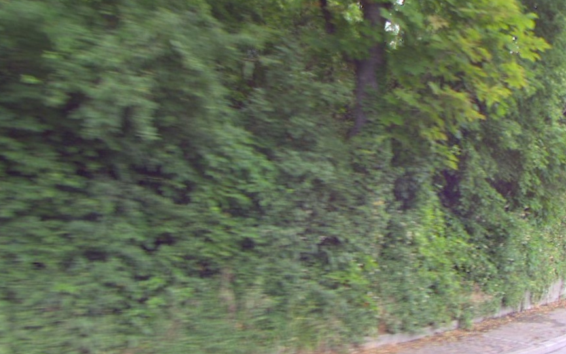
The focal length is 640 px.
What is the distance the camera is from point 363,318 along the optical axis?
27.7ft

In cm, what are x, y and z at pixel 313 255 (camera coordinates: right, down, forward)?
(39, 97, 835)

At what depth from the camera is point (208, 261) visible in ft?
23.6

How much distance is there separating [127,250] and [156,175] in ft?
3.04

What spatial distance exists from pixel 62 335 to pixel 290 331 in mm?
2774

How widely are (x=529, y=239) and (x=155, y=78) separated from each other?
10.4m

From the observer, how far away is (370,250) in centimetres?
895

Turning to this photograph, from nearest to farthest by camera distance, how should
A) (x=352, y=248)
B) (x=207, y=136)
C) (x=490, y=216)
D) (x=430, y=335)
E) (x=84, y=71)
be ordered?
1. (x=84, y=71)
2. (x=207, y=136)
3. (x=352, y=248)
4. (x=430, y=335)
5. (x=490, y=216)

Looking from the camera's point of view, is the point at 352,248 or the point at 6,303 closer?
the point at 6,303

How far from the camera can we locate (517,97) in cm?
1229

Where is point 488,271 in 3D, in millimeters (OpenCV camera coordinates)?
(3846, 1733, 12576)

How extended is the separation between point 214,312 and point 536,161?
805 centimetres

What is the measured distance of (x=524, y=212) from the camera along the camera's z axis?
14.3m

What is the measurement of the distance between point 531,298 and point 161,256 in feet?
34.5

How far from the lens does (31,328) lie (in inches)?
220

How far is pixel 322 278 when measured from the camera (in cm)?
813

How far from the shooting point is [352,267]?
853 centimetres

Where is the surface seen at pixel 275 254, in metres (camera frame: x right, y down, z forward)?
(-0.09, 0.88, 7.65)

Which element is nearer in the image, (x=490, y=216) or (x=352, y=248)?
(x=352, y=248)

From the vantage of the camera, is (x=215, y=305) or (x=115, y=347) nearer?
(x=115, y=347)

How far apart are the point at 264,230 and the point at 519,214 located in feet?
26.9

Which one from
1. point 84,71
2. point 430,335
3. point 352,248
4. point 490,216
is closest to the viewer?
point 84,71

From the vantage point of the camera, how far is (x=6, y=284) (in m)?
5.70
